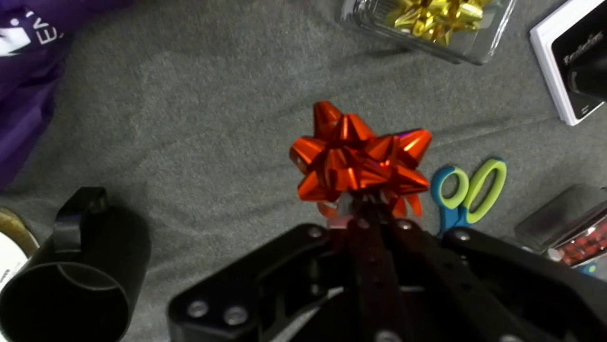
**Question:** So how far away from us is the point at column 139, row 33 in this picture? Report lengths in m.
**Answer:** Close to 0.286 m.

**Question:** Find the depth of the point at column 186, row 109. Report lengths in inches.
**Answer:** About 12.3 in from the camera.

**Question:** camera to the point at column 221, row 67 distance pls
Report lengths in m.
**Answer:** The depth is 0.308 m.

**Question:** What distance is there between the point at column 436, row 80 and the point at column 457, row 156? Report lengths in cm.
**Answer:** Straight line: 9.1 cm.

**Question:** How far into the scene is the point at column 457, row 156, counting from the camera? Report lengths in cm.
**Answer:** Roughly 38.8 cm from the viewpoint.

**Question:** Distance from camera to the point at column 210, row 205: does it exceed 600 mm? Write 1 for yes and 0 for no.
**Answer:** 0

